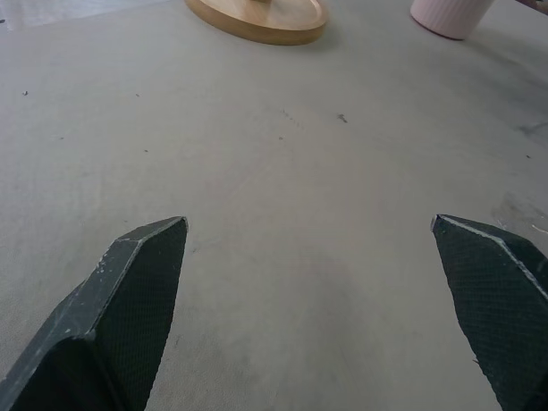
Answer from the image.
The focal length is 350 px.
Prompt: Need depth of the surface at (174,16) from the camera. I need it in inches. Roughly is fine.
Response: 11 in

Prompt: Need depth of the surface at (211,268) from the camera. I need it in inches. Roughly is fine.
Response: 6 in

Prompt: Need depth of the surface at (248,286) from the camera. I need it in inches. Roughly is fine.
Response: 6 in

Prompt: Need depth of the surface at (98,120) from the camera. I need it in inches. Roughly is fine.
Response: 7 in

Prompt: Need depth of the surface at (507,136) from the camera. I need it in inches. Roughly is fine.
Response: 11 in

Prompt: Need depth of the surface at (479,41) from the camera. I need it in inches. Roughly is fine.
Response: 16 in

